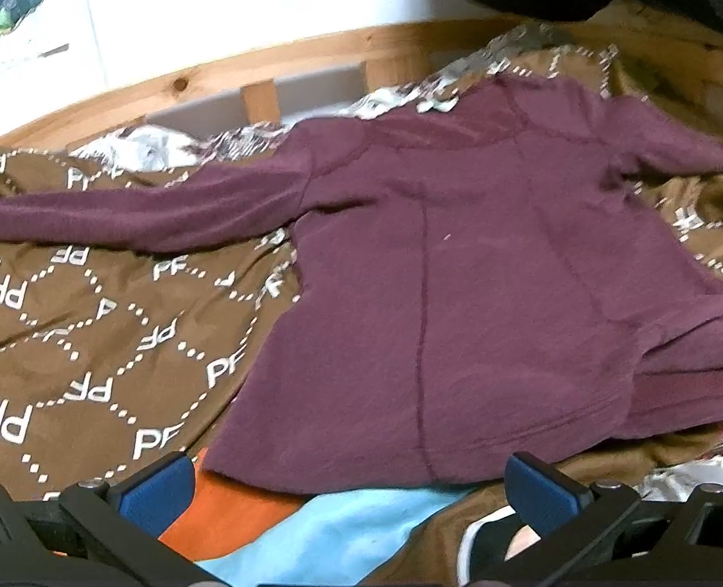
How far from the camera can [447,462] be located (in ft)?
0.66

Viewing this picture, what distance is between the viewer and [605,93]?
1.696 feet

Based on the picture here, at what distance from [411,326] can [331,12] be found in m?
0.59

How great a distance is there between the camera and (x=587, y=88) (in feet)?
1.72

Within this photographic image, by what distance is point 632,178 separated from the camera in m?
0.44

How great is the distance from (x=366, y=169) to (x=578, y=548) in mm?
463

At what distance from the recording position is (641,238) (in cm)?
36.4

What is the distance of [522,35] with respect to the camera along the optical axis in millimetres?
624

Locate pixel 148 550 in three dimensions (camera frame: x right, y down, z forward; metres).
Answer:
(-0.035, 0.041, 0.064)

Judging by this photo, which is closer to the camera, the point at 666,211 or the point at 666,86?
the point at 666,211

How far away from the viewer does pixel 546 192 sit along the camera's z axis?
0.46 meters

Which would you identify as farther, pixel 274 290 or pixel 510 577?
pixel 274 290

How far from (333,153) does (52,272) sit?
316 millimetres

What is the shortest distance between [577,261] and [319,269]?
0.21 metres

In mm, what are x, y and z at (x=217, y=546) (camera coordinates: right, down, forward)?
(-68, 118, 196)

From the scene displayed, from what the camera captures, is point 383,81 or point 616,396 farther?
point 383,81

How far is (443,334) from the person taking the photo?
1.007ft

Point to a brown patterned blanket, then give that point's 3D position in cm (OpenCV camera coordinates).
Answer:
(43, 347), at (-22.7, 3.3, 28.8)
